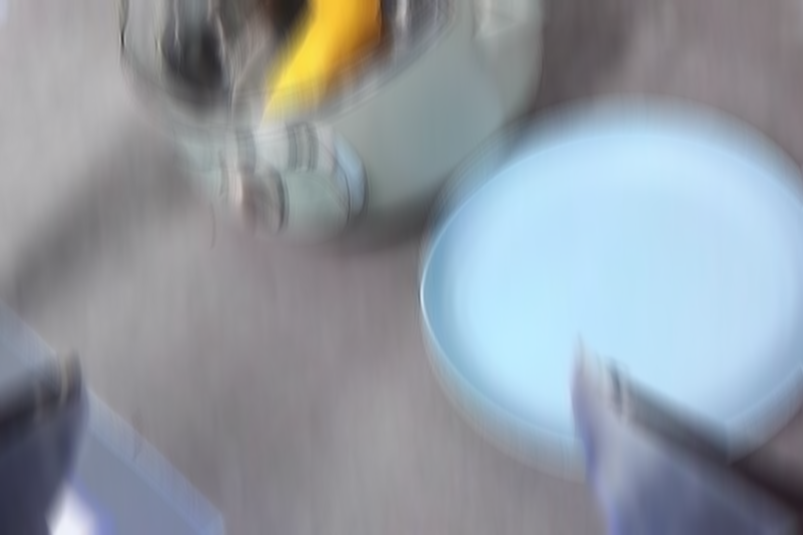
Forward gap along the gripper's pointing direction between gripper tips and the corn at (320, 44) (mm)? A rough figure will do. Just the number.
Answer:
348
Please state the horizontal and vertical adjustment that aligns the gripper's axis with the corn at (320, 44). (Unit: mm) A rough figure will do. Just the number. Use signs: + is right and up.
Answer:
[-9, +34]
